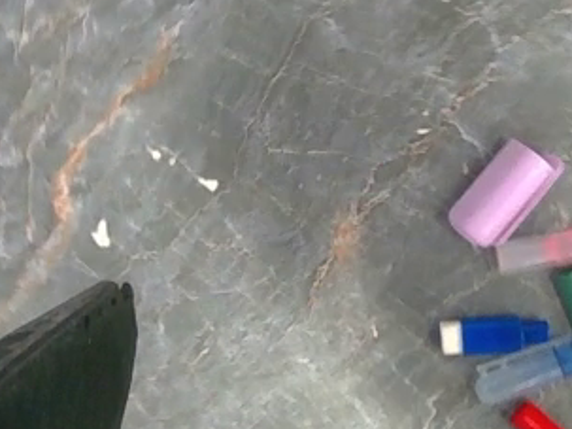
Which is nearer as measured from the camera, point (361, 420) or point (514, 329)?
point (514, 329)

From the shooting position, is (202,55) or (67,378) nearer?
(67,378)

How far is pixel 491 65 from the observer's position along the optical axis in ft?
1.004

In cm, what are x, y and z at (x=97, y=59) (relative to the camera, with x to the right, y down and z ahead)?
(-7.3, -6.1, 32.9)

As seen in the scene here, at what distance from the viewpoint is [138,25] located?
1.070ft

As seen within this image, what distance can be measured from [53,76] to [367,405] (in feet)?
0.585

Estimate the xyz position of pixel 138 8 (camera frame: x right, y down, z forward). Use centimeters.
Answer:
(-5.6, -8.1, 32.6)

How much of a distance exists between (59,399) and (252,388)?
21.3 cm

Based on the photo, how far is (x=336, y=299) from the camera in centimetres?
31.9

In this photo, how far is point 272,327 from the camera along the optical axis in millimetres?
324

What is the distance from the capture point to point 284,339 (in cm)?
32.3

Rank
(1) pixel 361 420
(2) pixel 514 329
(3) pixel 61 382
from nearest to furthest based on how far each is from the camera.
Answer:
(3) pixel 61 382, (2) pixel 514 329, (1) pixel 361 420

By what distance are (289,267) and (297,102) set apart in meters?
0.064

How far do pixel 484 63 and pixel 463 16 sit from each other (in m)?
0.020

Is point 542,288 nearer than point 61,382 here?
No

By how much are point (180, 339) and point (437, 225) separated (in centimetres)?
11.0

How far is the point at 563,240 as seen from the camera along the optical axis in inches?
11.71

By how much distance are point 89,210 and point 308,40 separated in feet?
0.358

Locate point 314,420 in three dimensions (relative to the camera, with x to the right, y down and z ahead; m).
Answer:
(0.012, 0.081, 0.323)

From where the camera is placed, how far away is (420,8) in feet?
1.014

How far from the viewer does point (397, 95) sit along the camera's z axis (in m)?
0.312

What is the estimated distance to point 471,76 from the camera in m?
0.307

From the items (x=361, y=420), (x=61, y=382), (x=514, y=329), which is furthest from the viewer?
(x=361, y=420)
